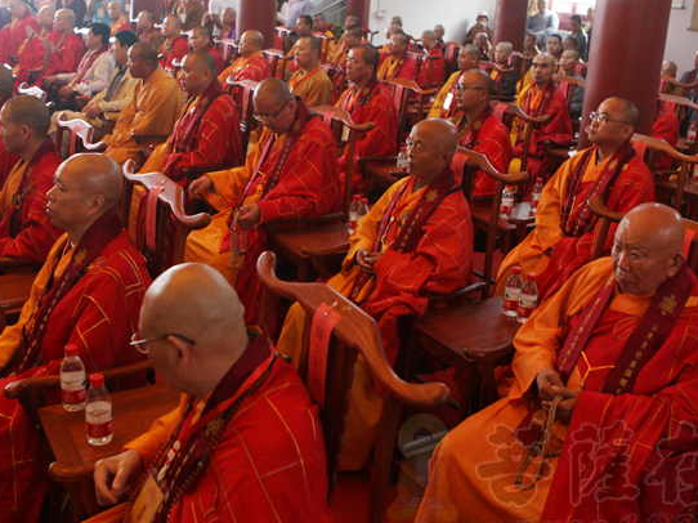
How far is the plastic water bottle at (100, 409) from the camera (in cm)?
185.5
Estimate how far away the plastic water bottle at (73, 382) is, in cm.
200.0
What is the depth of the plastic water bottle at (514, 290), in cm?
270.5
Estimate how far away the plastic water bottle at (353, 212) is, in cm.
371.1
